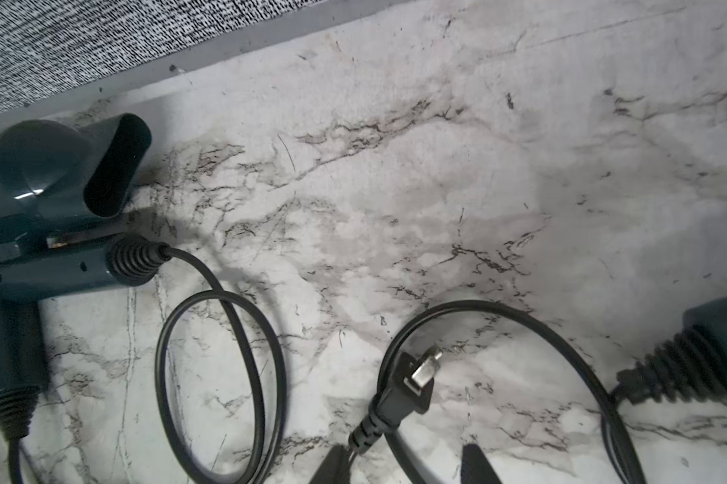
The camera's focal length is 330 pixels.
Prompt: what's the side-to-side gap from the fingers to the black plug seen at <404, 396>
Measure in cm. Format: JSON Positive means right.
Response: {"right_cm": -0.2}

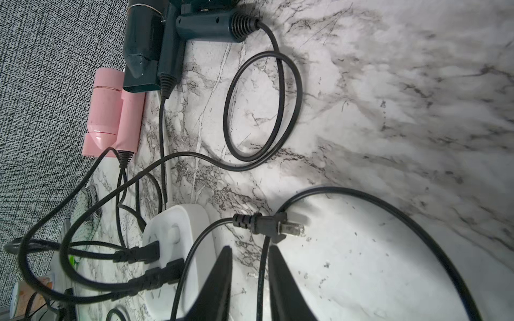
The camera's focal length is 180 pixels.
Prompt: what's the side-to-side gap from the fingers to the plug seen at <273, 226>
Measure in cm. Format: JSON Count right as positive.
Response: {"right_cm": 1.7}

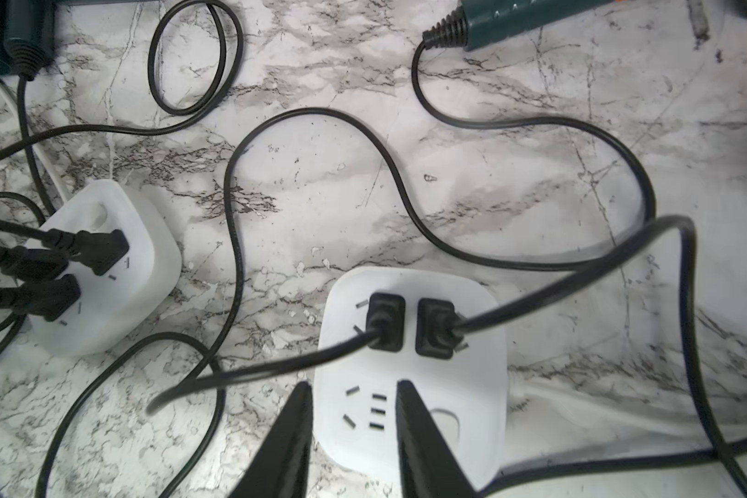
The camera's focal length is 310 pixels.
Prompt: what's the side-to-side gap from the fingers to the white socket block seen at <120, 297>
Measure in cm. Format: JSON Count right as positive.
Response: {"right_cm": -15.6}

